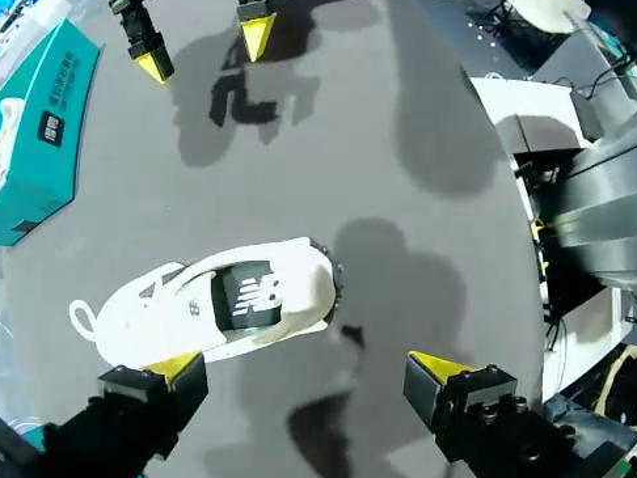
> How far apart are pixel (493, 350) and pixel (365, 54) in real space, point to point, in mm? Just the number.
402
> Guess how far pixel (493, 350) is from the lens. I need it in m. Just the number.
0.256
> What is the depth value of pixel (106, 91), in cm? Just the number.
32.9
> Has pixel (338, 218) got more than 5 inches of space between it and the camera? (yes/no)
yes
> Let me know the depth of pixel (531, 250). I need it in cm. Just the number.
26.6
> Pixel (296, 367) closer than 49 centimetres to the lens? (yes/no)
yes
